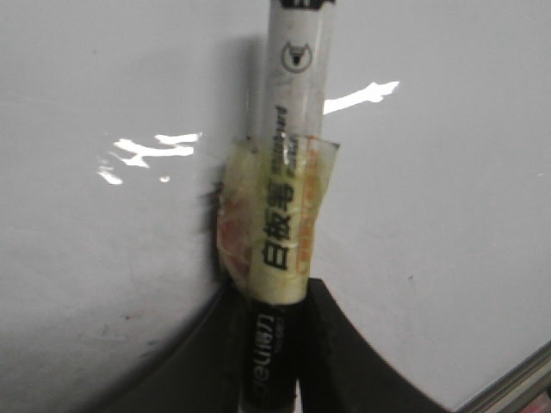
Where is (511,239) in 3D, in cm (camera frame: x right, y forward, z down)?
(10.2, 18.6, 2.2)

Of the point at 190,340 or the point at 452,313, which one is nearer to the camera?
the point at 190,340

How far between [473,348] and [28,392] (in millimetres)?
166

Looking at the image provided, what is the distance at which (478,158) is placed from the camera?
0.168 meters

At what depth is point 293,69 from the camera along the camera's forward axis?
0.287 feet

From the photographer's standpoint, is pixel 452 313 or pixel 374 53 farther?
pixel 452 313

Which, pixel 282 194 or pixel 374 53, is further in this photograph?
pixel 374 53

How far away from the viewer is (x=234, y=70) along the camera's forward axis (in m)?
0.116

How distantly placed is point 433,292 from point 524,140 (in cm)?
7.6

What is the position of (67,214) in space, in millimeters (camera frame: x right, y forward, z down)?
(-49, 101, 6)

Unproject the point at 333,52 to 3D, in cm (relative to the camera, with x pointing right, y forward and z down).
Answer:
(1.8, 13.0, -4.2)

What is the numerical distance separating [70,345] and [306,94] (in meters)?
0.083

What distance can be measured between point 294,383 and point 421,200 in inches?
3.32

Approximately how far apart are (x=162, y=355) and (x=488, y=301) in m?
0.140

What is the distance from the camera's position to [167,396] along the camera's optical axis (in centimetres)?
6.4

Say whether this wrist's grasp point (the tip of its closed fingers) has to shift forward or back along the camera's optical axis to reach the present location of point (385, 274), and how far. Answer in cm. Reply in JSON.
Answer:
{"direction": "forward", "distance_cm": 3.7}

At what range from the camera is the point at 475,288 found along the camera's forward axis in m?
0.179

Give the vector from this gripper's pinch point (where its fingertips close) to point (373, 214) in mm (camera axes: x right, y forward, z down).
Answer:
(34, 30, -24)

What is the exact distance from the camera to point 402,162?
0.150 m

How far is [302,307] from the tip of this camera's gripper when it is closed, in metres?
0.020

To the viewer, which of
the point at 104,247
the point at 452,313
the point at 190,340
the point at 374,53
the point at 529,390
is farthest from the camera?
the point at 529,390

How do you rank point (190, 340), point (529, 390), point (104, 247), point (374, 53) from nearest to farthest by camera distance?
point (190, 340), point (104, 247), point (374, 53), point (529, 390)

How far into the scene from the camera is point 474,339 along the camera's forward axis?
183 millimetres

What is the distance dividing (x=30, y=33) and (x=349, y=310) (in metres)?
0.122

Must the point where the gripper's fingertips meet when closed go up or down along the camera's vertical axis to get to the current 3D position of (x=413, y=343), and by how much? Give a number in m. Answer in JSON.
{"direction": "down", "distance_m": 0.027}

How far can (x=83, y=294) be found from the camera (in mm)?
105

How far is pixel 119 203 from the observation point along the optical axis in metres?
0.106
